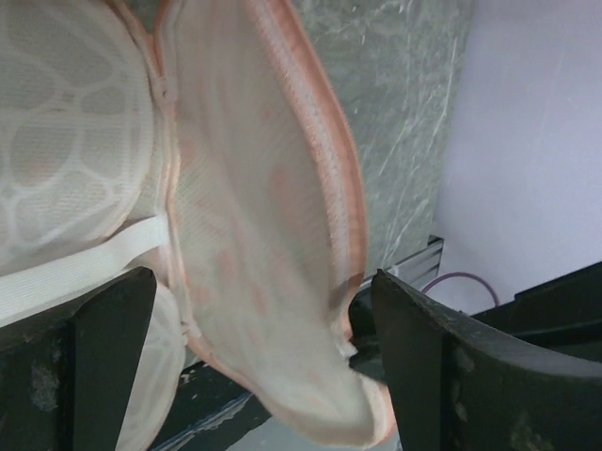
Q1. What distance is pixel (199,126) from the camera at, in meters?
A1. The estimated depth of pixel (199,126) from the camera is 0.229 meters.

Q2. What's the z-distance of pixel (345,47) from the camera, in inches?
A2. Pixel (345,47) is at a depth of 15.0 inches.

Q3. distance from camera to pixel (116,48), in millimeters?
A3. Pixel (116,48) has a depth from the camera of 225 millimeters.

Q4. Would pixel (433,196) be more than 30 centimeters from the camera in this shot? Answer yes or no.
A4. yes

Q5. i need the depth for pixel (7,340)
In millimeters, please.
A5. The camera is separated from pixel (7,340) by 78 millimeters.

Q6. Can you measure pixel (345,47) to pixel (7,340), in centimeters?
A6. The straight-line distance between pixel (345,47) and pixel (7,340) is 37.1 centimeters.

